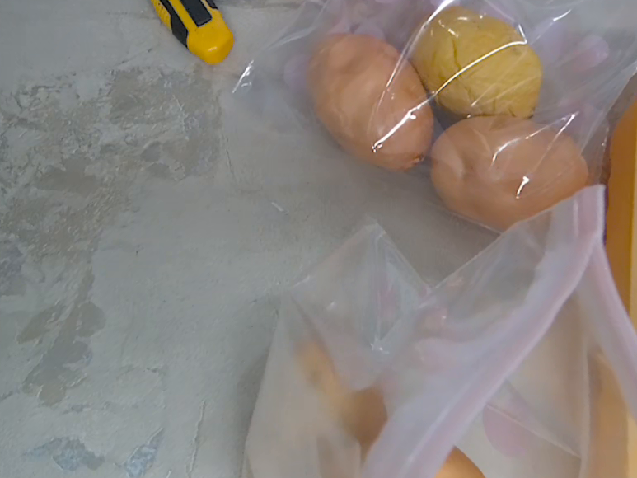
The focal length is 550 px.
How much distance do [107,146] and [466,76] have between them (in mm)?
233

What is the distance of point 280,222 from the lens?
36.1 cm

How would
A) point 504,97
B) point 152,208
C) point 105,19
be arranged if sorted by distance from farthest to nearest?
point 105,19, point 152,208, point 504,97

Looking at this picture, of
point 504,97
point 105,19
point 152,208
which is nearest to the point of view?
point 504,97

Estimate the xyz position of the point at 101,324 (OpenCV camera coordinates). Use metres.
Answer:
(-0.127, 0.049, 0.340)

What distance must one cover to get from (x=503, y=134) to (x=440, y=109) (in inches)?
1.86

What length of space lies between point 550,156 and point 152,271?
0.801ft

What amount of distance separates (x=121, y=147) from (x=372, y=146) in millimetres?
168

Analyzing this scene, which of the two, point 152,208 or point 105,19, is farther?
point 105,19

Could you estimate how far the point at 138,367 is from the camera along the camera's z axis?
332mm

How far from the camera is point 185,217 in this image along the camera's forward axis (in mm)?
363

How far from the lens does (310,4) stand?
1.361 feet

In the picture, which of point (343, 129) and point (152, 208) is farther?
point (152, 208)

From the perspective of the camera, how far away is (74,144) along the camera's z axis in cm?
38.1

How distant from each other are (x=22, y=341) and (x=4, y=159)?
0.374ft

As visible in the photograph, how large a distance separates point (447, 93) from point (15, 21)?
303 mm

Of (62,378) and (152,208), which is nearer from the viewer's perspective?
(62,378)

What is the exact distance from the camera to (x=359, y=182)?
0.369 meters

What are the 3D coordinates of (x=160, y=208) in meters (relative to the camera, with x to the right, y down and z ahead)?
(-0.099, -0.017, 0.365)

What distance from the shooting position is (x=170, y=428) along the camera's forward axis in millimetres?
320

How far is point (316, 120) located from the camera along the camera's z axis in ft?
1.263

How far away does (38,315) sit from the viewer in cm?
34.3

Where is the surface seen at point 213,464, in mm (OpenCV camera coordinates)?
(-58, 120, 313)
